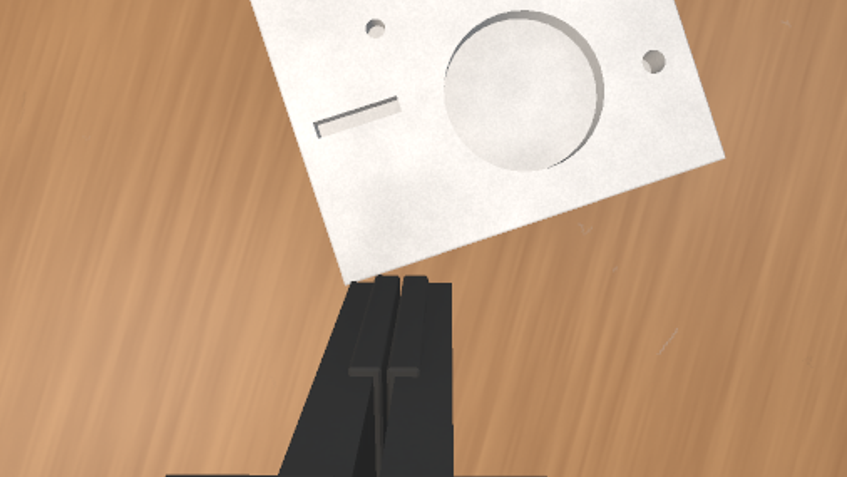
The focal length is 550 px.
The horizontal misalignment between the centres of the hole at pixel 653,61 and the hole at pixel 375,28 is 0.08 metres.
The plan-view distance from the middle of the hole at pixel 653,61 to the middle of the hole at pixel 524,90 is 0.04 metres.
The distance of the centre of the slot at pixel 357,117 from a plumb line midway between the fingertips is 0.05 metres.
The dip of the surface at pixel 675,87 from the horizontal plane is 0°.
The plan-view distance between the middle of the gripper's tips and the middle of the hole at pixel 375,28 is 0.08 metres.
